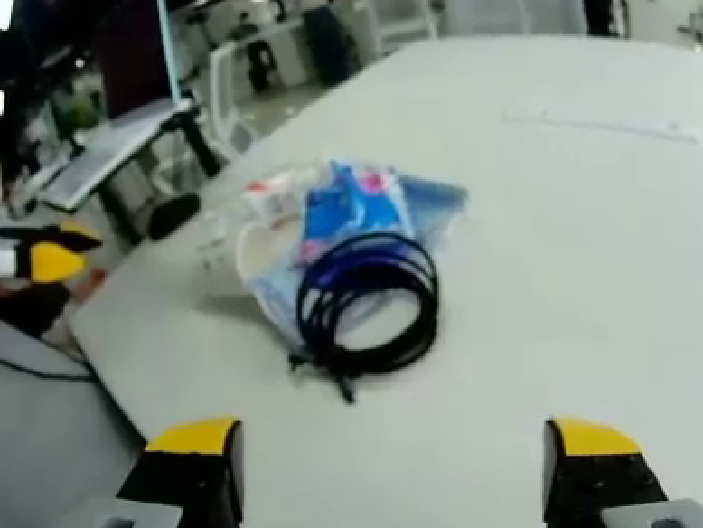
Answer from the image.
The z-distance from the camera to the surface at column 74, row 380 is 12.7 inches.
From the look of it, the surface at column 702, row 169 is 11.4 inches from the camera.
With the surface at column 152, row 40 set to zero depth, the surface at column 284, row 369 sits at -7.5 inches.
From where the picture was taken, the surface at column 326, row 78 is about 136.2 inches away.
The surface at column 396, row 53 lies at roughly 38.1 inches from the camera.
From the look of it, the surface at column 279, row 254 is 15.8 inches from the camera.
